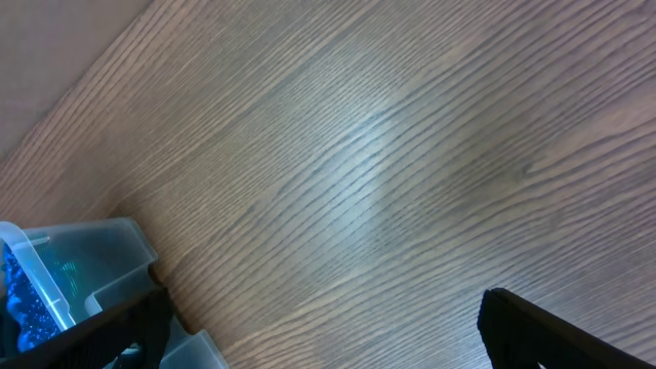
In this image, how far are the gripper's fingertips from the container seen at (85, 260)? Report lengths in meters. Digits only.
0.340
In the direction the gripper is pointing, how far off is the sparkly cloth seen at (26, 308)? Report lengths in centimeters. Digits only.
15.5
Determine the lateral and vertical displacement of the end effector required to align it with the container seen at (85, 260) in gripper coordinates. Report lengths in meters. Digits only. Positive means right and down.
[-0.242, 0.137]
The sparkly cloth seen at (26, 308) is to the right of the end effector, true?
No.
